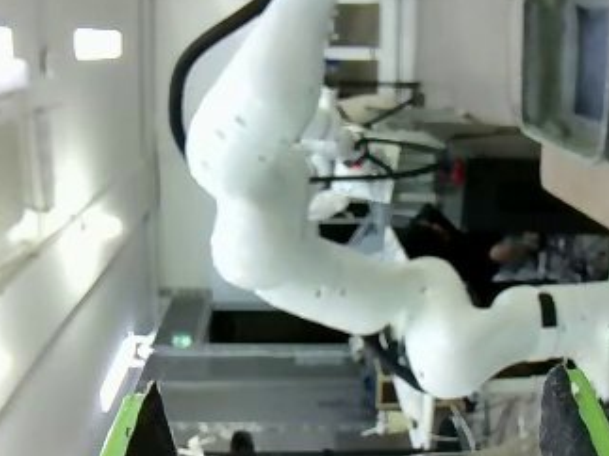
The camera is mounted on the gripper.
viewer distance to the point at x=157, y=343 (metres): 5.54
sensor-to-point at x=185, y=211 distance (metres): 6.22
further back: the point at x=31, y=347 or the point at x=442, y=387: point at x=31, y=347
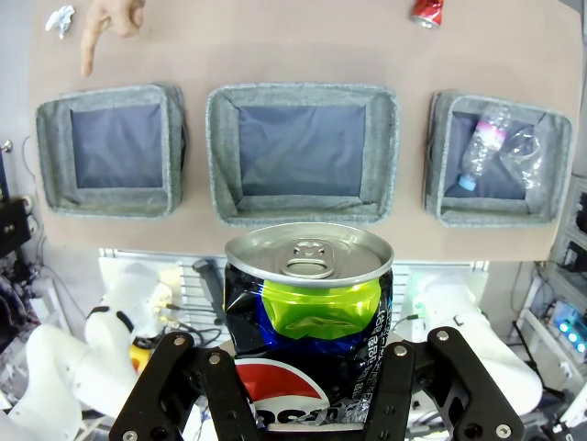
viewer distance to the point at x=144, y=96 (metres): 0.51
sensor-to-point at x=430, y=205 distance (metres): 0.55
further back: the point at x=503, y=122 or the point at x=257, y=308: point at x=503, y=122
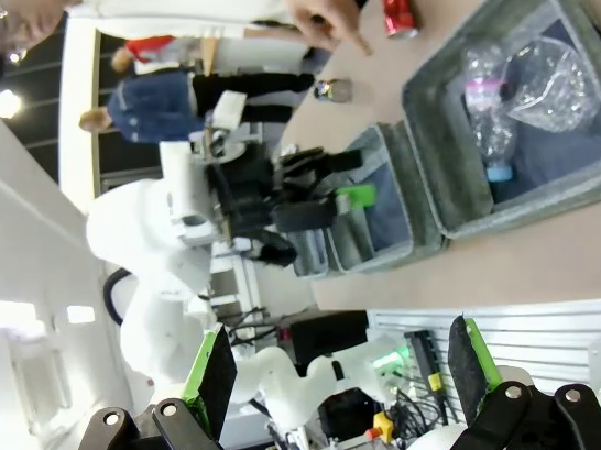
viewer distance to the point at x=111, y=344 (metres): 5.40
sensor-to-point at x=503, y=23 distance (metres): 0.38
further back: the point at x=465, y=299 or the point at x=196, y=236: point at x=465, y=299
